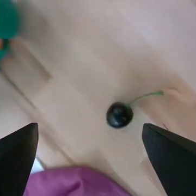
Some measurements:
Operator: Does the green stem near column 146, row 96 lie on the left-hand or right-hand side of the gripper?
Robot: right
Operator: Along the gripper's forward direction, how far do the fingertips have left to the green stem near column 146, row 96?
Robot: 7.7 centimetres
